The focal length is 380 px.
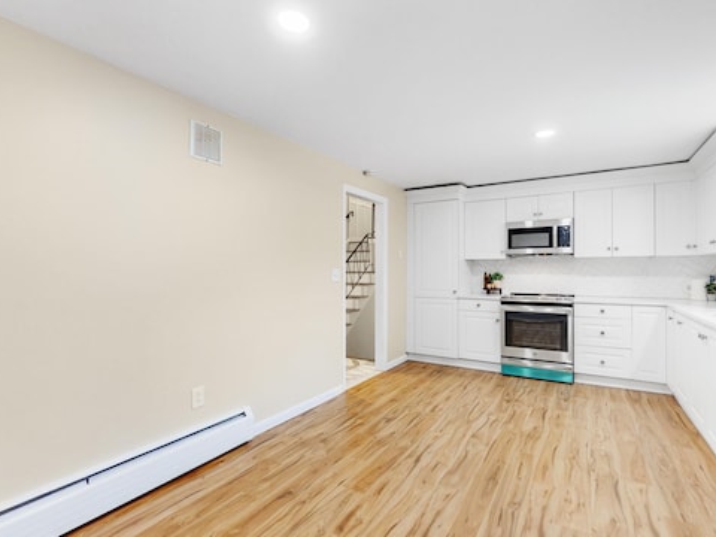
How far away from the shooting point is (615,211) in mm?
3960

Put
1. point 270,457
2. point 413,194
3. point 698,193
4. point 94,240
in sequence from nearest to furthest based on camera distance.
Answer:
point 94,240 → point 270,457 → point 698,193 → point 413,194

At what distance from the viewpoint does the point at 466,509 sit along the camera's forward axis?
1985mm

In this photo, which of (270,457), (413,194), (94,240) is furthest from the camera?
(413,194)

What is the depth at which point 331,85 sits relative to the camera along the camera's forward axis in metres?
2.36

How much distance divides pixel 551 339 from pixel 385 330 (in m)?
1.95

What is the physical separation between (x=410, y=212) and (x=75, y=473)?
4.23 meters

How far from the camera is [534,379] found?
4.18 m

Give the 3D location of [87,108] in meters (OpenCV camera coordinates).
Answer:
(-1.41, -0.85, 2.16)

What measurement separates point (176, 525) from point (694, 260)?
509cm

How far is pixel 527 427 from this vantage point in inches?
116

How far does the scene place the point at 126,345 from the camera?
2.30m

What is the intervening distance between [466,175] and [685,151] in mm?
2098

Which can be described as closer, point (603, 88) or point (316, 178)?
point (603, 88)

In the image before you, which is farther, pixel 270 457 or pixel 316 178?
pixel 316 178

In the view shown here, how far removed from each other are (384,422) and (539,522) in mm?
1476

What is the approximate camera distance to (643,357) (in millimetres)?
3630

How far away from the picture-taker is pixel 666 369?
11.5ft

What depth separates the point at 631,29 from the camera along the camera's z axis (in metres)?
1.66

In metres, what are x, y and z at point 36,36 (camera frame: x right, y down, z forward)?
(-1.53, -1.12, 2.00)

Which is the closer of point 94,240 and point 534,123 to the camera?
point 94,240

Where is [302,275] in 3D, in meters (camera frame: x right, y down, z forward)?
(-0.48, 0.06, 3.49)

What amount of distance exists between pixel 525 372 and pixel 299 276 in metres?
2.86
